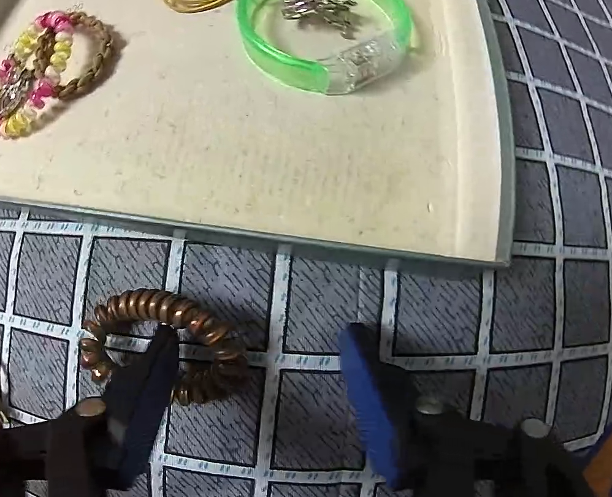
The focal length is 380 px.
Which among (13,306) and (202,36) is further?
(202,36)

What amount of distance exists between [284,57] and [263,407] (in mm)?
130

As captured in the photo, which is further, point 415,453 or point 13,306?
point 13,306

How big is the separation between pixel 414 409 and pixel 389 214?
0.250 ft

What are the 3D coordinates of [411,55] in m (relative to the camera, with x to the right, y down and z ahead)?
(0.050, -0.086, 0.151)

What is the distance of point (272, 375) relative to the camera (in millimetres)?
126

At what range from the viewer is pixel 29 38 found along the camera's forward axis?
0.465ft

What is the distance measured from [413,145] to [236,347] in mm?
101

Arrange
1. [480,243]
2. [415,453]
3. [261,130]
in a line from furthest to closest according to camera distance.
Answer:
1. [261,130]
2. [480,243]
3. [415,453]

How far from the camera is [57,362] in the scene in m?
0.123

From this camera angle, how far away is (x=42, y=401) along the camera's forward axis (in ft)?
0.392

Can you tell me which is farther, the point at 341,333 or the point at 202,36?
the point at 202,36

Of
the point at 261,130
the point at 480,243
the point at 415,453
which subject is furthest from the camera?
the point at 261,130

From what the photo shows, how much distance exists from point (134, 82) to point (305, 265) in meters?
0.110

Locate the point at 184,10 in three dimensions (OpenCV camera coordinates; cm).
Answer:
(-5.6, -11.7, 15.0)

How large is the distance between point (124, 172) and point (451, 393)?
0.153 metres

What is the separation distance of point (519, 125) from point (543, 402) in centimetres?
12.1

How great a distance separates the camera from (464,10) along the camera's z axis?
0.453 feet

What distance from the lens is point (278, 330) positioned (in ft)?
0.423

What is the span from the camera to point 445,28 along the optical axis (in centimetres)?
15.6

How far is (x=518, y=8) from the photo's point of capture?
0.166 metres

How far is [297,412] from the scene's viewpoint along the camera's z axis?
0.124 metres

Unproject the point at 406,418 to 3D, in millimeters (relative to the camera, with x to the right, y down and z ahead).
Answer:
(23, 38, 77)
